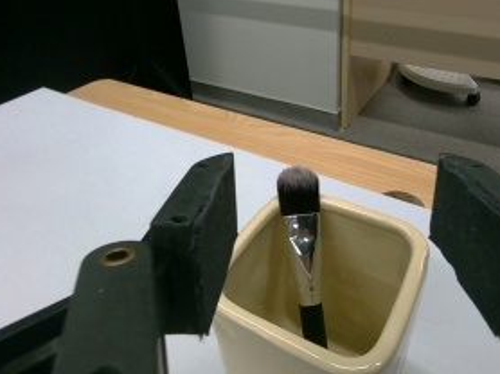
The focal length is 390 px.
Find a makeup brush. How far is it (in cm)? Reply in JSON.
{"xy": [297, 180], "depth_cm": 19.2}
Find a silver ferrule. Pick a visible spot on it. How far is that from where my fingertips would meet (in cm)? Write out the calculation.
Where the fingertips would meet: pixel (332, 180), depth ≈ 11.2 cm
Silver ferrule: pixel (303, 250), depth ≈ 19.1 cm
Ahead = object depth − fingertip depth = 19.1 − 11.2 = 7.9 cm
Right of the fingertips ≈ -0.8 cm
Down from the fingertips ≈ 3.9 cm
Distance = √(ahead² + right² + down²) = √(7.9² + (-0.8)² + 3.9²) = 8.8 cm
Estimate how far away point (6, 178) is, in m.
0.40
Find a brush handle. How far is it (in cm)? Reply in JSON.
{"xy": [312, 313], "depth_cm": 19.3}
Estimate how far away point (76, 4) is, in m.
1.30
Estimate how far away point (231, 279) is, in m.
0.17
